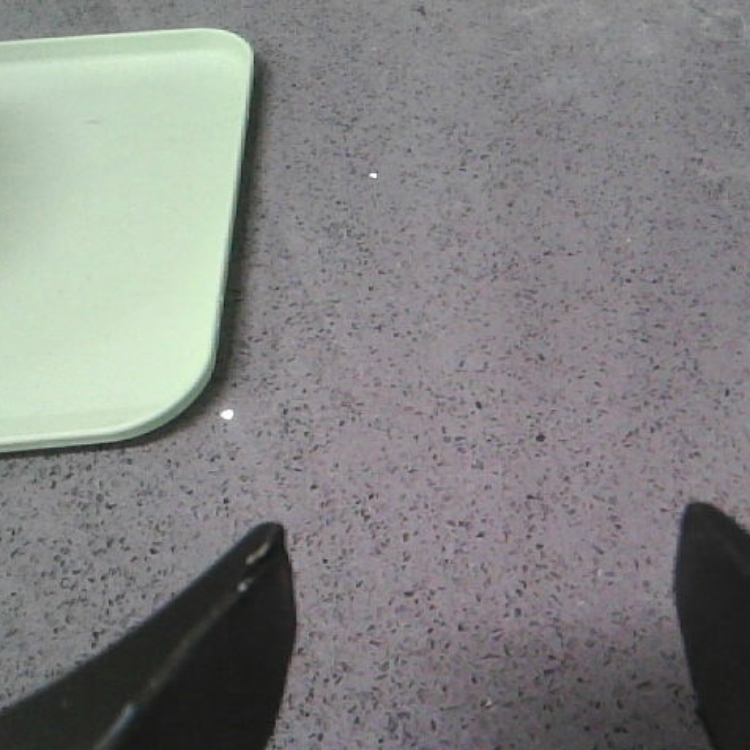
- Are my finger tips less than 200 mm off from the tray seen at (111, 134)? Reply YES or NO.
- NO
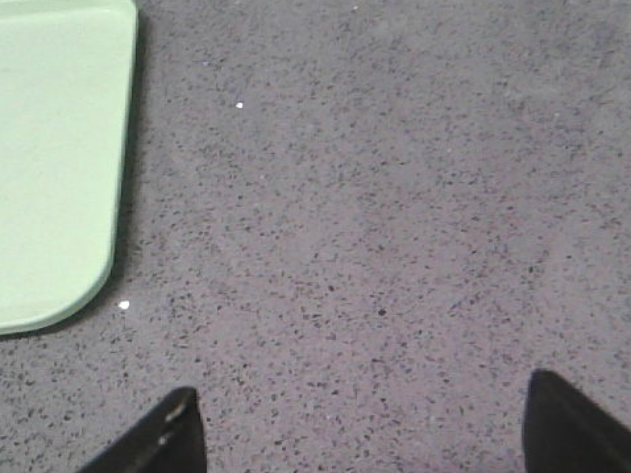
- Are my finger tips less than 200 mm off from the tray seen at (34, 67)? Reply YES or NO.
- NO
